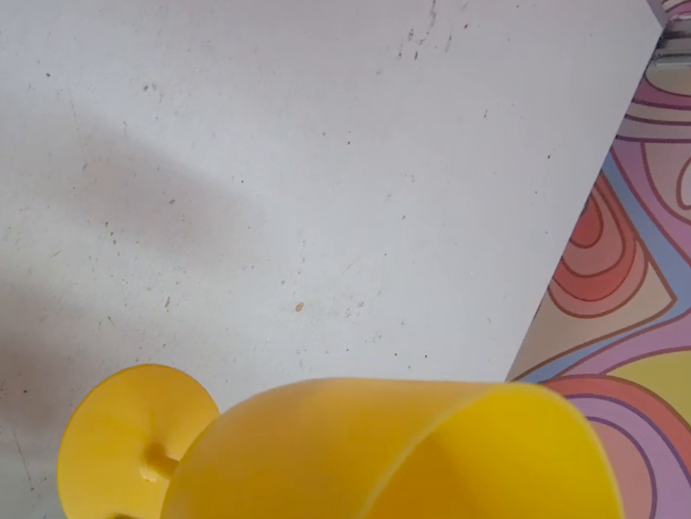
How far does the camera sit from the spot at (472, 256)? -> Approximately 54.5 centimetres.
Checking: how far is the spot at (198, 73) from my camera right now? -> Approximately 32.9 centimetres.
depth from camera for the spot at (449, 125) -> Approximately 48.4 centimetres.
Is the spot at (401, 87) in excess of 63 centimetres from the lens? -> No.
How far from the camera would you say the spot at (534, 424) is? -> Approximately 11.5 centimetres.
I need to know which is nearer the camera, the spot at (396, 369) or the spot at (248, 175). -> The spot at (248, 175).
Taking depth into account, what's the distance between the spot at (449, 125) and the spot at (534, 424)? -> Approximately 39.4 centimetres.
